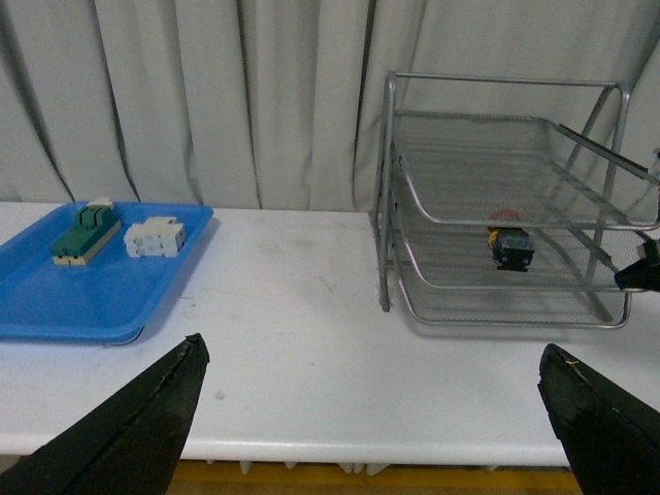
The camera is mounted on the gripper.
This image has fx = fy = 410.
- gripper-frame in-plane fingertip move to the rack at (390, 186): 2.6 inches to the right, 4.3 inches down
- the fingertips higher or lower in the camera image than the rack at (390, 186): lower
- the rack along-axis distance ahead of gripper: 15.6 inches
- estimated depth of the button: 19.2 inches
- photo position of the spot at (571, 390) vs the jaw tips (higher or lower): lower
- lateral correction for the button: 8.1 inches to the right
